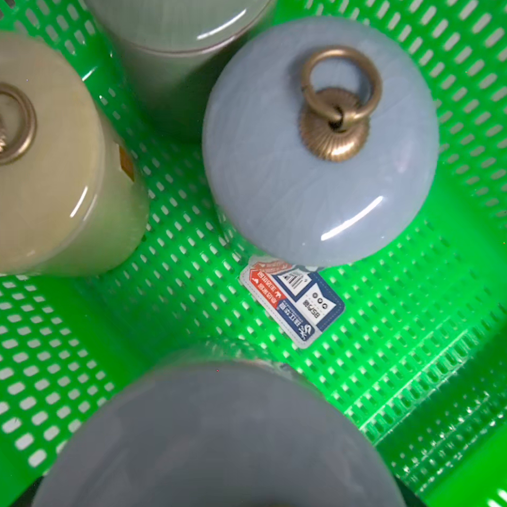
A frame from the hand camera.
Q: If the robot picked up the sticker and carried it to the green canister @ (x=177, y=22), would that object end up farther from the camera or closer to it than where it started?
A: closer
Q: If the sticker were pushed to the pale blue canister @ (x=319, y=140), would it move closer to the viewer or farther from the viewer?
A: closer
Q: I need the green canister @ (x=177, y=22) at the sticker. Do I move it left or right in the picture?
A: right
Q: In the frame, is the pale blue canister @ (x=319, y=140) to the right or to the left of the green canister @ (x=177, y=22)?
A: right
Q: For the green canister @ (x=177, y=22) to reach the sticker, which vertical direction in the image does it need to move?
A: down
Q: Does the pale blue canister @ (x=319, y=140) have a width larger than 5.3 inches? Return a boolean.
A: false
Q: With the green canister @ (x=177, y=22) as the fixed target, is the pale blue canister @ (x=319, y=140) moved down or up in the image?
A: up
